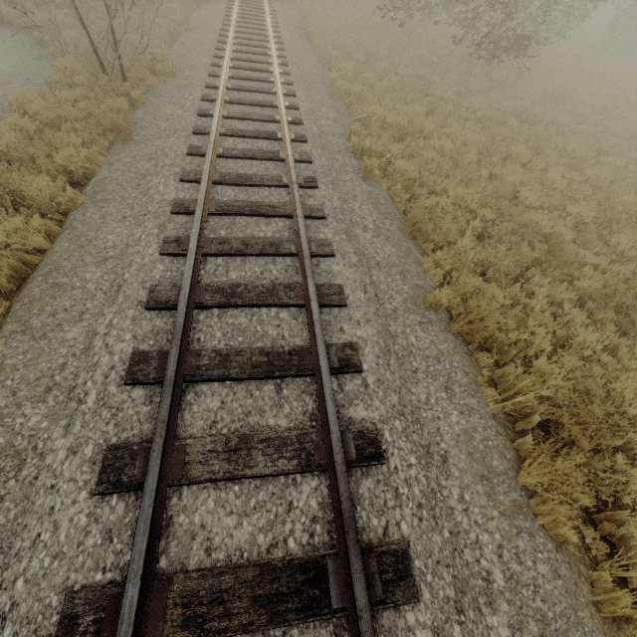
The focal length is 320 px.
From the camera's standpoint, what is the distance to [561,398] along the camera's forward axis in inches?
159

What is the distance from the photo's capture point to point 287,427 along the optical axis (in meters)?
3.16

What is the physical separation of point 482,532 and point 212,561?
2.37 m

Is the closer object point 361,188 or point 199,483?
point 199,483

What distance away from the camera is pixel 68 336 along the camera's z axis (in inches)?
144

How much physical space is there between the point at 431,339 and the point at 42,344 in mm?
4661

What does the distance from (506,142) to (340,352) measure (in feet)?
33.7

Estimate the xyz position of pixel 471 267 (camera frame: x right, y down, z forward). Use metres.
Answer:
(2.77, -0.93, 5.78)

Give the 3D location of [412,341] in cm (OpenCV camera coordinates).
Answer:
(125, 31, 423)

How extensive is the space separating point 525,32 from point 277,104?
35.7 ft

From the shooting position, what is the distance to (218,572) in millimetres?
2363

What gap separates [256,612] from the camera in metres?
2.25

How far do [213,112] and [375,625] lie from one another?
9313 millimetres

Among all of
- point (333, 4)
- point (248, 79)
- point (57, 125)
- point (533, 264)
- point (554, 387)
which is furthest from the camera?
point (333, 4)

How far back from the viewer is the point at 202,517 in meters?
2.61

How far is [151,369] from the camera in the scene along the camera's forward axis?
3305 millimetres

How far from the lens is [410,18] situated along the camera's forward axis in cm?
1831

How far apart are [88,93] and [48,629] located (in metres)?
10.4

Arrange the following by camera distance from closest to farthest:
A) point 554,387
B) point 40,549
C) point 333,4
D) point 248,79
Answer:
point 40,549 < point 554,387 < point 248,79 < point 333,4

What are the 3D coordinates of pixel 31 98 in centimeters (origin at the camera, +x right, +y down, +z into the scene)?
(-669, -514, 743)

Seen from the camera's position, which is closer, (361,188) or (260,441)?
(260,441)

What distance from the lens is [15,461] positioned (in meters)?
2.82
